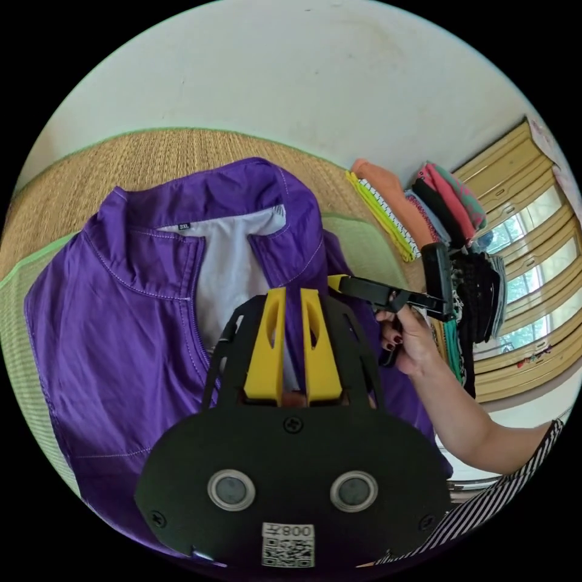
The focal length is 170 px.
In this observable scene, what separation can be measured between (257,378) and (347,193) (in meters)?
0.532

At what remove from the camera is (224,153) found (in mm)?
243

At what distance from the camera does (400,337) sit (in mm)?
216

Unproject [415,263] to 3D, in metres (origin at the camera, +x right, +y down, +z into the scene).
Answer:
(0.465, -0.130, 0.550)

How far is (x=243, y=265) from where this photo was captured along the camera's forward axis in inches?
7.30

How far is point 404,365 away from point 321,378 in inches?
8.78

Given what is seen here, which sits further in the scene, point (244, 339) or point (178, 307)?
point (178, 307)

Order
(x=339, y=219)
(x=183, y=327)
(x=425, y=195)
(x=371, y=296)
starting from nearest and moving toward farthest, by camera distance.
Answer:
(x=183, y=327)
(x=371, y=296)
(x=339, y=219)
(x=425, y=195)

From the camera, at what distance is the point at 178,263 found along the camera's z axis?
0.151 meters

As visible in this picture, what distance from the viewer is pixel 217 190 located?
17.9 centimetres

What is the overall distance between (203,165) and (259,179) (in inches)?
5.15

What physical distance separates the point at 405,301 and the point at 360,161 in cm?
56.5

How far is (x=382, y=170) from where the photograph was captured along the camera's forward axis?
486mm

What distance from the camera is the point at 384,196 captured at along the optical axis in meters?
0.460

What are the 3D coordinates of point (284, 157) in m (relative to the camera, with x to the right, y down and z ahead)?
(-0.026, -0.343, 0.336)

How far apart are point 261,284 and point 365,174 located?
559 millimetres

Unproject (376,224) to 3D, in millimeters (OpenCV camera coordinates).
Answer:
(260, -231, 473)

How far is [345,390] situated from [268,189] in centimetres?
23.5

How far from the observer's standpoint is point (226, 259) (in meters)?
0.179

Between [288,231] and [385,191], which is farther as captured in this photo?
[385,191]

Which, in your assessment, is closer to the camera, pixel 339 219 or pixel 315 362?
pixel 315 362

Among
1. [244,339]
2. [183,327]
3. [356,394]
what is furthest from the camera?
[183,327]

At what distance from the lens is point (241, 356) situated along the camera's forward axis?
7.5 cm
